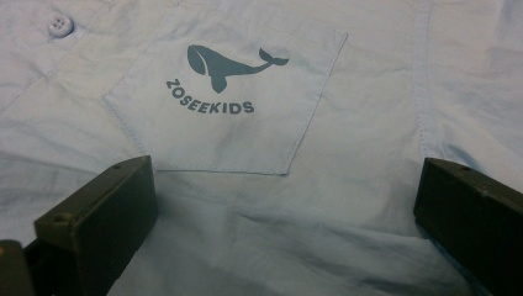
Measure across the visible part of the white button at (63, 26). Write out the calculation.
True size ≈ 1.1 cm
Opposite edges: (48, 26), (73, 26)
Size in pixels = 73 - 48 = 25 px
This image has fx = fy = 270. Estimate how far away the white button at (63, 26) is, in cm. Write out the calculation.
Distance = focal length * true size / size in pixels = 270 * 1.1 / 25 = 11.9 cm
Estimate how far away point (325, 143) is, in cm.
9.6
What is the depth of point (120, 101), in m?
0.102
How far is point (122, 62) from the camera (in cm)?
11.3
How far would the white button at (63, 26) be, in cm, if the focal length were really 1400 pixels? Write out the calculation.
Distance = focal length * true size / size in pixels = 1400 * 1.1 / 25 = 61.6 cm
